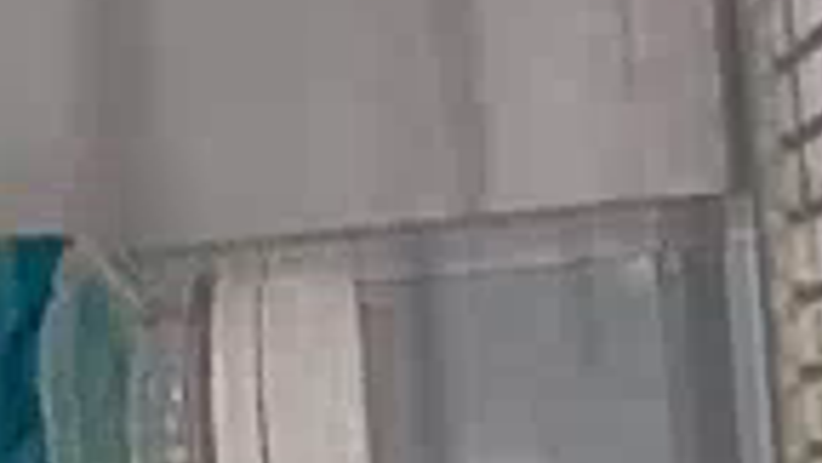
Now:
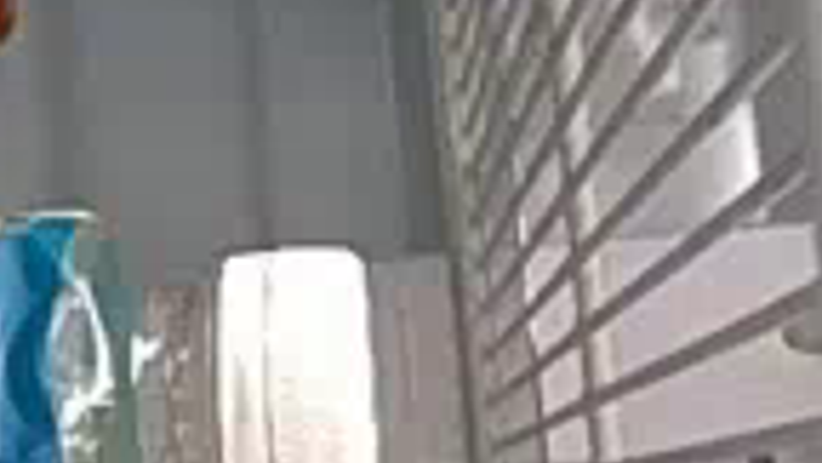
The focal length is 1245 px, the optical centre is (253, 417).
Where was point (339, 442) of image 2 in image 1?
moved
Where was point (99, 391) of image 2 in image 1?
moved
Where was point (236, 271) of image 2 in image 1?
moved
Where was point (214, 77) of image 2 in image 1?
out of view
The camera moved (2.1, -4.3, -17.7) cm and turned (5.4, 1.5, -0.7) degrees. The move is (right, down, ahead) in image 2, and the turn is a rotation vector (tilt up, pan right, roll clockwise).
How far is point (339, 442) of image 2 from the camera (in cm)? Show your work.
Same point in image 1: it moved, so can't triangulate
Estimated depth ≈ 14.8 cm
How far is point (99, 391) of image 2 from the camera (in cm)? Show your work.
Same point in image 1: it moved, so can't triangulate
Estimated depth ≈ 14.6 cm
